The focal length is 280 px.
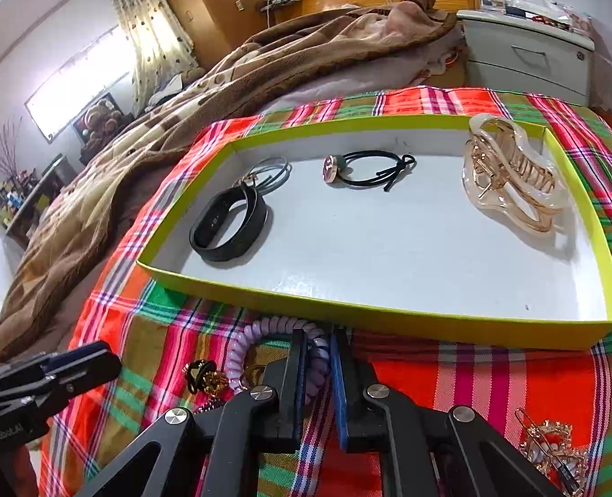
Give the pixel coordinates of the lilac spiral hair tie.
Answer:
(273,331)

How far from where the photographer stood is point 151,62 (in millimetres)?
1696

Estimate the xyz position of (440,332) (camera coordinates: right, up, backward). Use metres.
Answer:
(0.053, -0.033, -0.097)

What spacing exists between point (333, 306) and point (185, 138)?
19.43 inches

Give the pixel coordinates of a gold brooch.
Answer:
(552, 444)

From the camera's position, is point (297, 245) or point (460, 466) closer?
point (460, 466)

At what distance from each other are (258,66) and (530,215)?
1.008 m

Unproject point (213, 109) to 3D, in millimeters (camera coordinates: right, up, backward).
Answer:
(-180, 272, -469)

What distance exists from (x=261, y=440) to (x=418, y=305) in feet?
0.301

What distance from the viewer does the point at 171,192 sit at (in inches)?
11.47

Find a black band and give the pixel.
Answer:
(228, 224)

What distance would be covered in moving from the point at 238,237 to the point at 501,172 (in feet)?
0.524

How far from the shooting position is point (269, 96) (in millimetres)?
464

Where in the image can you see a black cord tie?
(372,172)

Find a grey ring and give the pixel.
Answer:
(269, 172)

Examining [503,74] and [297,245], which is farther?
[503,74]

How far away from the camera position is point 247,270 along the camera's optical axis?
17.2 centimetres

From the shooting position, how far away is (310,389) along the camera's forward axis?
0.362 feet

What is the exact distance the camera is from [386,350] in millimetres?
112

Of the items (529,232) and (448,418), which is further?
(529,232)

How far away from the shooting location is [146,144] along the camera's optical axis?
2.342ft

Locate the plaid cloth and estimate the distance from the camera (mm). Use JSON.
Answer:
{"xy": [475, 385], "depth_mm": 89}

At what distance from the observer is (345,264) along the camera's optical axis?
14.9 cm
